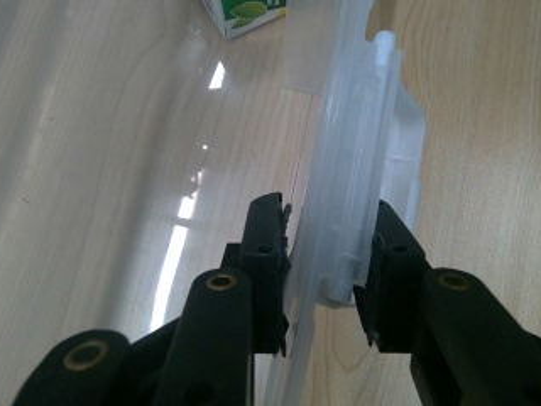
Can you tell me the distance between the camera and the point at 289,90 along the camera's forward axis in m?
0.19

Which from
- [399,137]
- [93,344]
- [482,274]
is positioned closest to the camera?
[93,344]

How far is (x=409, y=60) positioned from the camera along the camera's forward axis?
0.19 m

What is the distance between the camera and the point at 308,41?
0.19 metres

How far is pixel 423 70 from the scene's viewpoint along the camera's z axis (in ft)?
0.61

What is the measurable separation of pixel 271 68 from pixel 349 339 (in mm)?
138

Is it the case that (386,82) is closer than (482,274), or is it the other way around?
(386,82)

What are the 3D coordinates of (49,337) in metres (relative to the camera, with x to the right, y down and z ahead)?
(-0.100, 0.061, 0.168)

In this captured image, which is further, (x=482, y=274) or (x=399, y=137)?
(x=482, y=274)

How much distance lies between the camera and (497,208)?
176 mm

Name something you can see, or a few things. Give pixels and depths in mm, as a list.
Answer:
- latch (355,185): 75 mm

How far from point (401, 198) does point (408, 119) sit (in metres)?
0.02

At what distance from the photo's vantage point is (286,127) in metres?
0.18

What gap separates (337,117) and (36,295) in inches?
6.53

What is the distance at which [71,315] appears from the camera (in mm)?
170

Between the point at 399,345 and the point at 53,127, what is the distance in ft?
0.60

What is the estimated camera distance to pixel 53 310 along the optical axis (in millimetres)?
170

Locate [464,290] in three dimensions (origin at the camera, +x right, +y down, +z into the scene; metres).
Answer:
(0.035, 0.016, 0.066)
